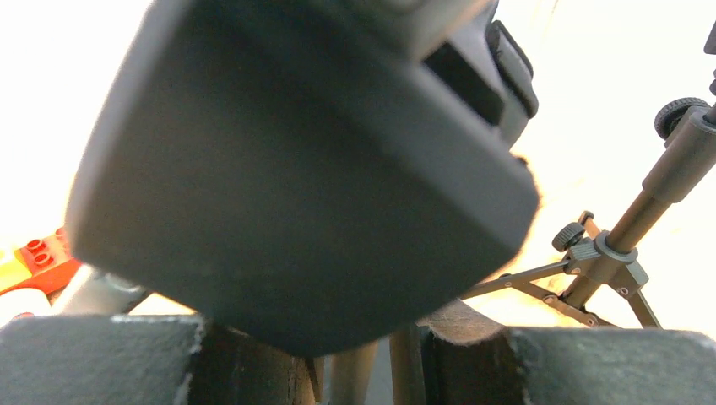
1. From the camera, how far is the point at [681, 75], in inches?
14.2
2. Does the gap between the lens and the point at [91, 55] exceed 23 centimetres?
yes
